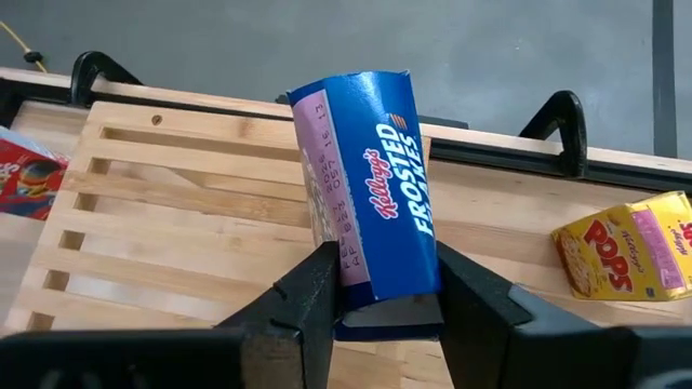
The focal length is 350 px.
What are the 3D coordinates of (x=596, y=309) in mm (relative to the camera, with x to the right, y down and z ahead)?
(239, 112, 341)

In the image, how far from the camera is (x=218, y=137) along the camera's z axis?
0.809 ft

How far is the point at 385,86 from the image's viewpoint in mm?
98

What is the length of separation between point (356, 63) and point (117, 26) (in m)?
1.16

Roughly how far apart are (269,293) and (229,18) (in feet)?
5.86

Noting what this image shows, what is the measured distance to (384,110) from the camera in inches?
3.79

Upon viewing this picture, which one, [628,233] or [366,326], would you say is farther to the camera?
[628,233]

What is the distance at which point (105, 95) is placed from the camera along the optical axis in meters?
0.46

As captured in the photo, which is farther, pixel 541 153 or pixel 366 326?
pixel 541 153

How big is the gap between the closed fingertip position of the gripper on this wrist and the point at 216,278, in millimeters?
150

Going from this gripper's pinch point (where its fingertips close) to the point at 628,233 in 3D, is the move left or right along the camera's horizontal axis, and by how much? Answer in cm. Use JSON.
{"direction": "right", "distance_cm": 19.7}

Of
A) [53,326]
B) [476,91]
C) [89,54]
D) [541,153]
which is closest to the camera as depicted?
[53,326]

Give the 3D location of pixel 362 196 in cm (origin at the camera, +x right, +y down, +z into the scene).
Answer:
(0.2, 0.0, 9.1)

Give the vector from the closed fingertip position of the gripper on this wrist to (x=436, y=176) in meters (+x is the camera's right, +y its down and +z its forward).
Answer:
(0.084, -0.040, 0.290)

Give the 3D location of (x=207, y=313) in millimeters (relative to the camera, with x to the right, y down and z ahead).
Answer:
(-90, 73, 214)

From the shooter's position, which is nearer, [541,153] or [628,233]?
[628,233]

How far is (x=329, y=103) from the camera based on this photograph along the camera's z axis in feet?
0.32

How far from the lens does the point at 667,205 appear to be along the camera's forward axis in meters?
0.25

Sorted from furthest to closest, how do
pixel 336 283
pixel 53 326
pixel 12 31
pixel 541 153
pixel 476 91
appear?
pixel 12 31 > pixel 476 91 > pixel 541 153 > pixel 53 326 > pixel 336 283

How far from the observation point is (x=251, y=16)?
155.5 cm

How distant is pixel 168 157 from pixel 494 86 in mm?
1344

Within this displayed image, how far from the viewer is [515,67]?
1354 millimetres

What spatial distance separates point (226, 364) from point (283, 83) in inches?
59.58

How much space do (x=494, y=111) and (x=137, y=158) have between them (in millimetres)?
1300

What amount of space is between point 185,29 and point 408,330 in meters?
1.85

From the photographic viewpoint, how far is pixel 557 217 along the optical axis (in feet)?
1.22

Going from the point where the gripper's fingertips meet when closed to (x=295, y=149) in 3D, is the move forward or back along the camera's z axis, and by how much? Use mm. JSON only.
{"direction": "forward", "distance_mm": 128}
